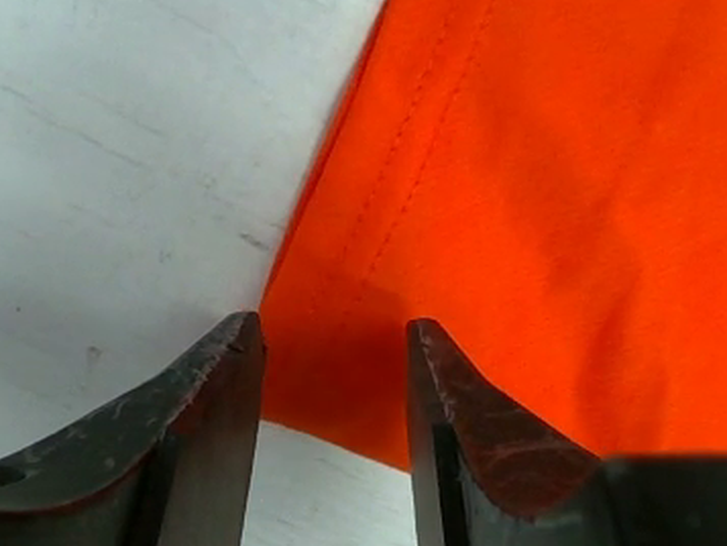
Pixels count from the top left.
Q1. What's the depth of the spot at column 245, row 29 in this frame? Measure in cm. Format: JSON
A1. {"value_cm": 15.0}

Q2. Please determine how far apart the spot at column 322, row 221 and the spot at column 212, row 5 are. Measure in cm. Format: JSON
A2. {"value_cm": 4.6}

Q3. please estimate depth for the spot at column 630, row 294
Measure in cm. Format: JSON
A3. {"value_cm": 16.5}

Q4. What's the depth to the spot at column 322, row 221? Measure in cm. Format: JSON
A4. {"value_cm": 15.8}

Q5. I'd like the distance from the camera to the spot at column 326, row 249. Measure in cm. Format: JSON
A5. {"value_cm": 16.0}

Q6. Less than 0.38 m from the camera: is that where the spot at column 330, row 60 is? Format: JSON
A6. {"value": true}

